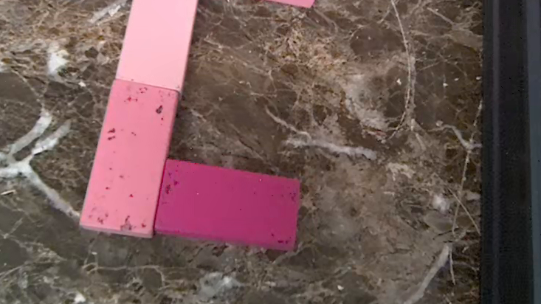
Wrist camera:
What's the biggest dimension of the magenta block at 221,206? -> Roughly 60 millimeters.
